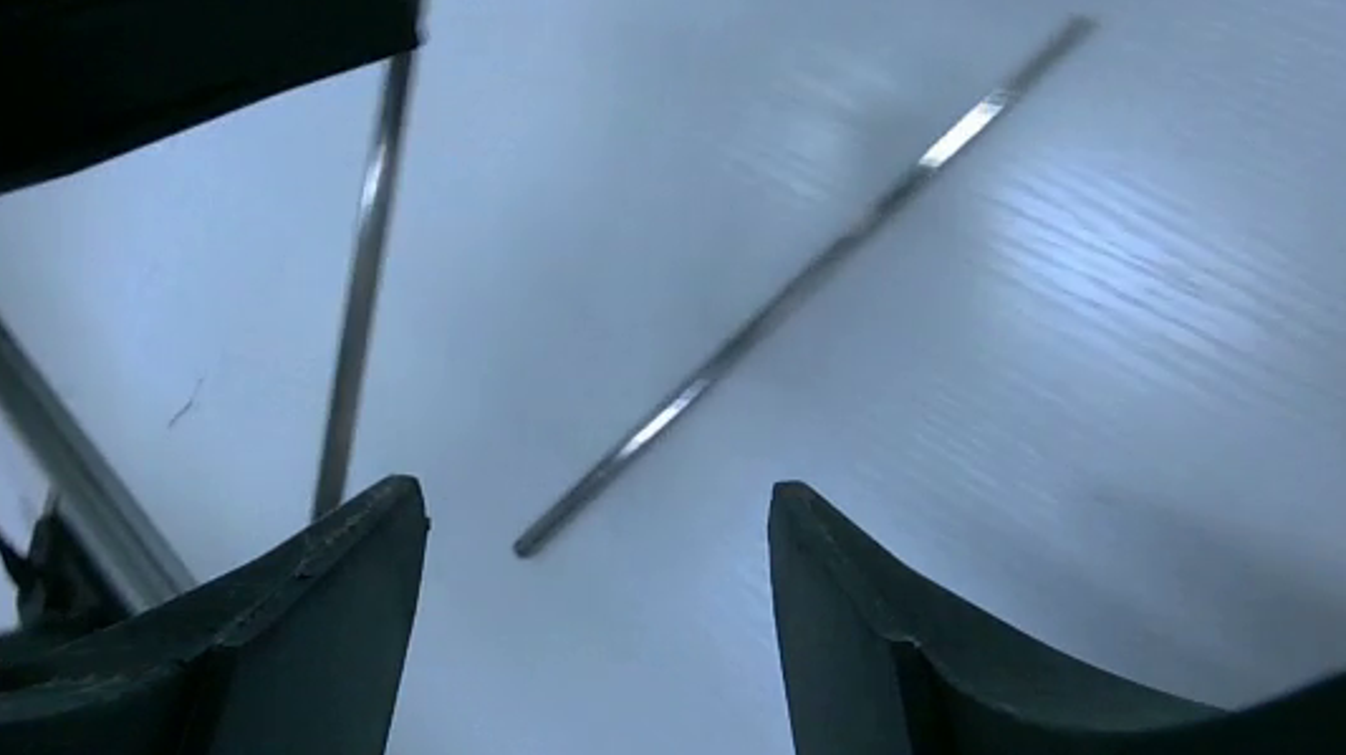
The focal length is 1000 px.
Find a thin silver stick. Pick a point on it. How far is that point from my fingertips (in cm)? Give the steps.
Where the fingertips would meet: pixel (591, 499), depth ≈ 14.9 cm
Thin silver stick: pixel (1077, 26), depth ≈ 23.6 cm
Forward = object depth − fingertip depth = 23.6 − 14.9 = 8.7 cm
Right of the fingertips ≈ 11.3 cm
Down from the fingertips ≈ -10.2 cm
Straight-line distance = √(forward² + right² + down²) = √(8.7² + 11.3² + (-10.2)²) = 17.5 cm
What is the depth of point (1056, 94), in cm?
23.9
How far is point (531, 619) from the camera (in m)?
0.34
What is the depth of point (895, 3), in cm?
26.4
